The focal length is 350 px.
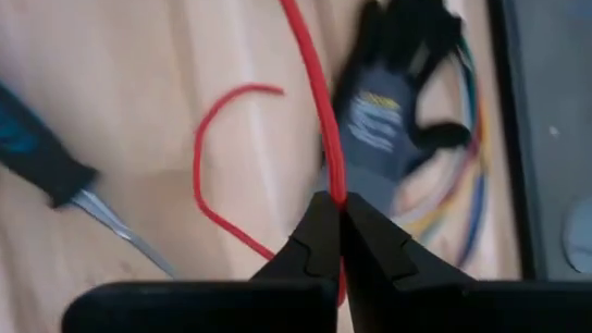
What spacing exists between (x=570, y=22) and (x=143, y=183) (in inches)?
87.12

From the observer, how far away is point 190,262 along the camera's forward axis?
258mm

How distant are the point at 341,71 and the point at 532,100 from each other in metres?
1.74

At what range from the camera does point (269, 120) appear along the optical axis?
0.904ft

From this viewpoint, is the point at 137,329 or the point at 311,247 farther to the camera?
the point at 311,247

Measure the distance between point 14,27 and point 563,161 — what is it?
2157mm

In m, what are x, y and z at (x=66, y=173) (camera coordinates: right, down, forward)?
(-0.131, 0.004, 0.203)

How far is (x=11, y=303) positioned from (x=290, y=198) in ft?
0.62

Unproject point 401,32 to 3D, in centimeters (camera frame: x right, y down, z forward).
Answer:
(9.0, -11.5, 29.4)

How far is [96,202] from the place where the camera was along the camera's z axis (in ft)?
0.71

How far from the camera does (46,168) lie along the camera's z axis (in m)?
0.20

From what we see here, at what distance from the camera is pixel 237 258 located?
0.27 meters

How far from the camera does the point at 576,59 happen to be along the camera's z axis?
173.4cm

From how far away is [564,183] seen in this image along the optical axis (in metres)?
1.75

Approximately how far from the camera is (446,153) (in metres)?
0.34

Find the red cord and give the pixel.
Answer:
[321,100]

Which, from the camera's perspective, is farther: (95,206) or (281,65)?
(281,65)

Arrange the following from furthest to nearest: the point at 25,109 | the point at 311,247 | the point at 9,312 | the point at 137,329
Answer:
the point at 9,312
the point at 25,109
the point at 311,247
the point at 137,329

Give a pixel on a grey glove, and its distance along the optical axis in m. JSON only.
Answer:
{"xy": [392, 90], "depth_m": 0.297}
